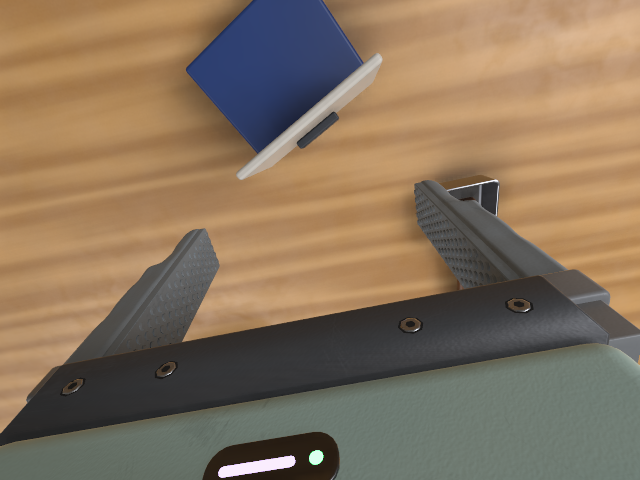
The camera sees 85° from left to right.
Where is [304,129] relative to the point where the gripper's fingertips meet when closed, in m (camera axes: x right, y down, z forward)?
(-0.009, -0.083, 0.097)

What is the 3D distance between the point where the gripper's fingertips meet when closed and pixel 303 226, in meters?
0.308

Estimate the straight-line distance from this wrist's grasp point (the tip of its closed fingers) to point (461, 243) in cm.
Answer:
8.4

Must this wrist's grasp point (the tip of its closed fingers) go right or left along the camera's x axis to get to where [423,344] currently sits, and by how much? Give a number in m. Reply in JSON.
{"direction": "right", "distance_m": 0.023}

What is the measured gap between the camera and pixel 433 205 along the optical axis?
148 millimetres

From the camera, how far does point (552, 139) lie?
17.70 inches

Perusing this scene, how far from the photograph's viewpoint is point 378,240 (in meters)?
0.505

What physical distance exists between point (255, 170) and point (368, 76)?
0.387ft

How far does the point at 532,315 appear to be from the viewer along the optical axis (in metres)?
0.063

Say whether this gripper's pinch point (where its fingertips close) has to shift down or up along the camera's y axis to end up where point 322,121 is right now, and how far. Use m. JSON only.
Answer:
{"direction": "up", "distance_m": 0.099}

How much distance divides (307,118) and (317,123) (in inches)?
2.13

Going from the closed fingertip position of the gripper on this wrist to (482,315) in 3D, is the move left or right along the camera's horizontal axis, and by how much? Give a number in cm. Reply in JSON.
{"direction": "right", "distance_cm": 3.5}

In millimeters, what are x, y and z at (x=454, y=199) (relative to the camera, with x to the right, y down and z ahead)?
(57, -17, 146)

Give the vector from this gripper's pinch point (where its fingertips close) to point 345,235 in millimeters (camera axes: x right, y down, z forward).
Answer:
(41, 1, 315)

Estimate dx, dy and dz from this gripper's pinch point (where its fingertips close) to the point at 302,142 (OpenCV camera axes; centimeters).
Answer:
(-1.2, -8.2, 13.3)

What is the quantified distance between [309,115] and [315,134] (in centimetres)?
5.0

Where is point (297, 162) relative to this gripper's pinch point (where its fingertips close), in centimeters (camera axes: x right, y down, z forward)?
(-2.5, -9.4, 26.8)

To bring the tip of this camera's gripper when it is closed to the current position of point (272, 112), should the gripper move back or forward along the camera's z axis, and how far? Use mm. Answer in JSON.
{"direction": "forward", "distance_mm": 190}

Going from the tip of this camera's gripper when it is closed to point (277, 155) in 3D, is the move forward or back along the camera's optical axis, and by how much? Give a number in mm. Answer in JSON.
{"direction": "forward", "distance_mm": 131}

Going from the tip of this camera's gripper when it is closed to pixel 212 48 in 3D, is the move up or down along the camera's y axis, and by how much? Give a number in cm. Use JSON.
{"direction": "up", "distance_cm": 18.5}
